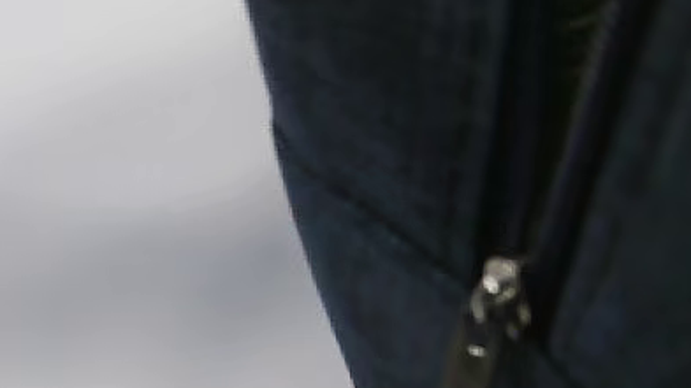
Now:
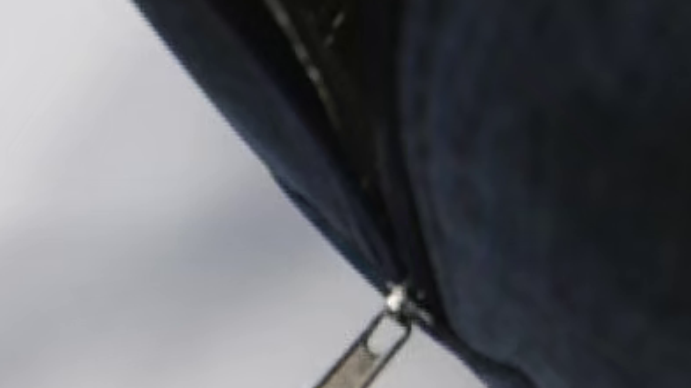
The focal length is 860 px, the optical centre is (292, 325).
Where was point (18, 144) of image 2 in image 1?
out of view
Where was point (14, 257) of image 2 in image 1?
out of view
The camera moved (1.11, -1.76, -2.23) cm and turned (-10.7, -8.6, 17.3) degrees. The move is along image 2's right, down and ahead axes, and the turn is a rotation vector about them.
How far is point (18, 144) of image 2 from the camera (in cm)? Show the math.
In image 1: out of view, so can't triangulate
Estimated depth ≈ 30.1 cm
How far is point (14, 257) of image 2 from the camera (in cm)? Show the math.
In image 1: out of view, so can't triangulate
Estimated depth ≈ 28.1 cm
